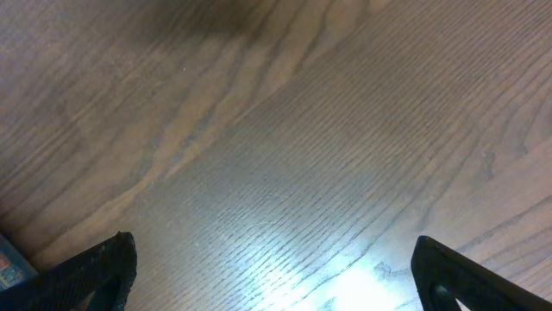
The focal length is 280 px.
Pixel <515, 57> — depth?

23.6 cm

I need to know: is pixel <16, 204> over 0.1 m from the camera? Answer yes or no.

Yes

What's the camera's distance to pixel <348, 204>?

25.0 cm

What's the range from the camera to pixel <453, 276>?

7.5 cm

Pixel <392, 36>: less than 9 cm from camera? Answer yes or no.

No

